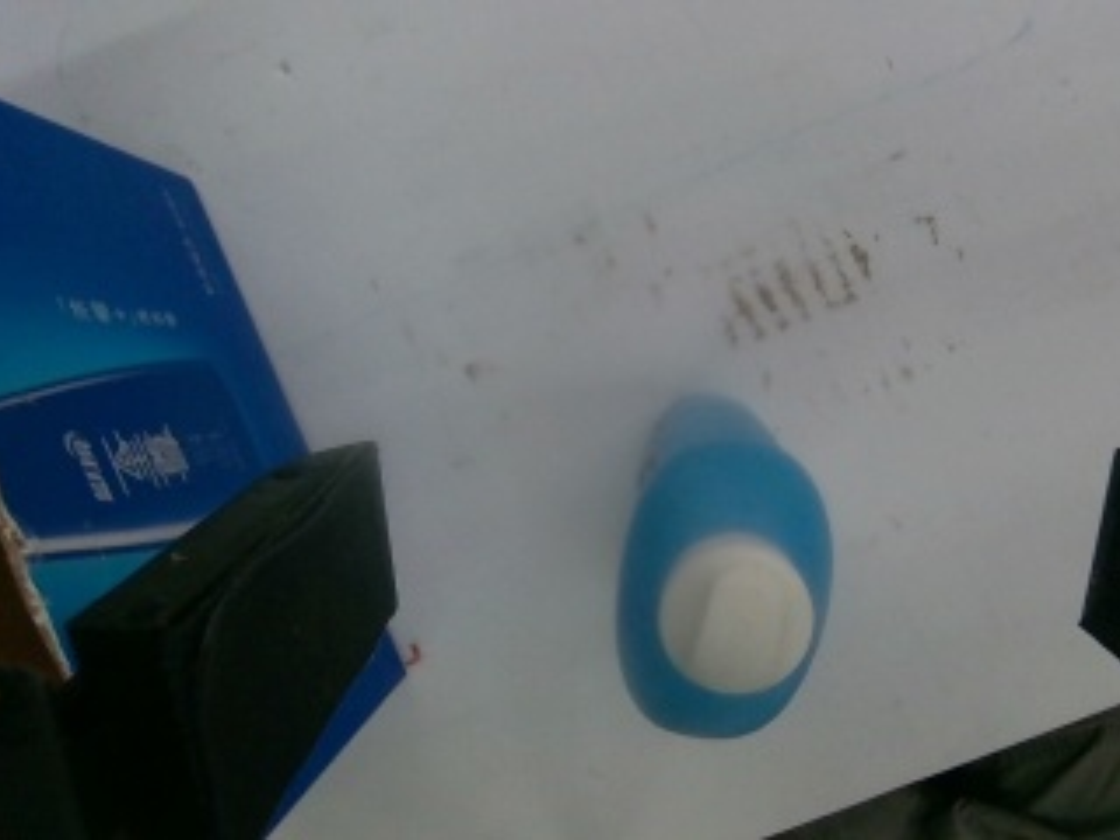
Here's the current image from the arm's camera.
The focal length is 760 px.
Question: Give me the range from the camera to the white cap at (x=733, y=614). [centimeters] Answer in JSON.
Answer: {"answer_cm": 15.7}

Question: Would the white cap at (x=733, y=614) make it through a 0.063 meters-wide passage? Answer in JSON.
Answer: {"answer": true}

